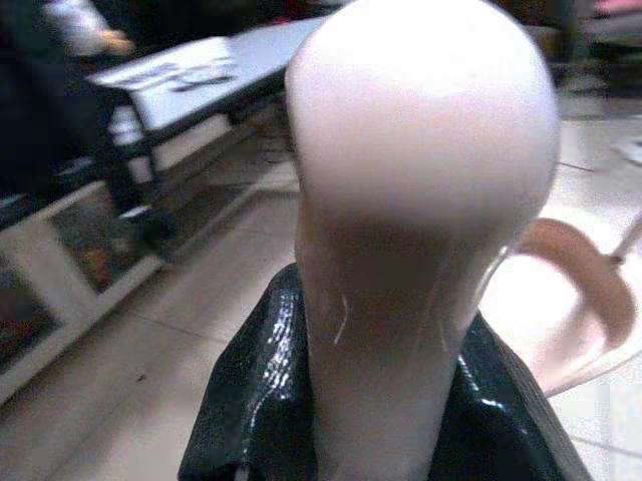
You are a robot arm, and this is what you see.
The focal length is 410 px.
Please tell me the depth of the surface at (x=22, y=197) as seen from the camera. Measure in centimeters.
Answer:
46.1 centimeters
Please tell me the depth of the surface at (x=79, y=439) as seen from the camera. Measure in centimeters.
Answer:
90.9 centimeters
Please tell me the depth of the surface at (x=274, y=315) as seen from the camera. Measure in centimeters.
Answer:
6.3 centimeters
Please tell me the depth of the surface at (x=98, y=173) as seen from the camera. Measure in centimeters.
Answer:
48.9 centimeters
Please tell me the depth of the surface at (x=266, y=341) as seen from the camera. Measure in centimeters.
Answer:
6.0 centimeters
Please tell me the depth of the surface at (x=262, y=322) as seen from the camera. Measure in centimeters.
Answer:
6.3 centimeters
